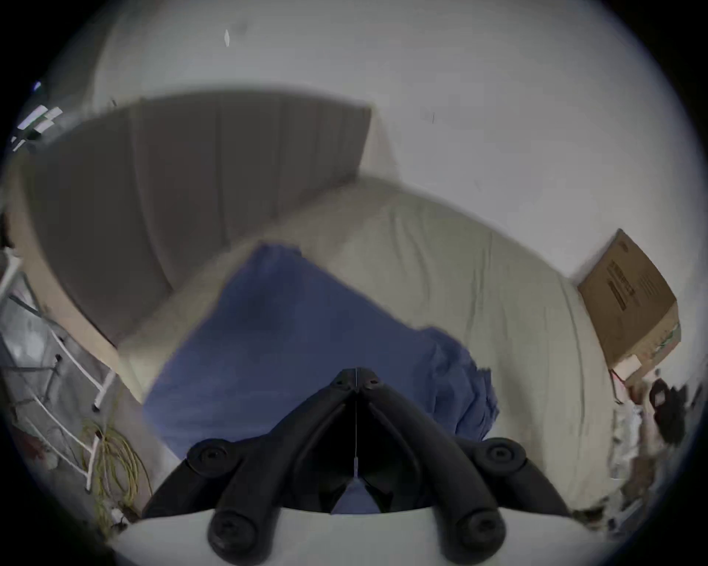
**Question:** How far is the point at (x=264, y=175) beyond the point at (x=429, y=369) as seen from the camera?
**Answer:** around 10.2 cm

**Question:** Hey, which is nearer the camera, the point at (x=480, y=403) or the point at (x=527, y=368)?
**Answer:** the point at (x=480, y=403)

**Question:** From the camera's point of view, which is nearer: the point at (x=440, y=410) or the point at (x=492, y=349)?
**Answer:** the point at (x=440, y=410)

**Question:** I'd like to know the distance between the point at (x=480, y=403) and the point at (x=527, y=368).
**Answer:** around 18.8 cm

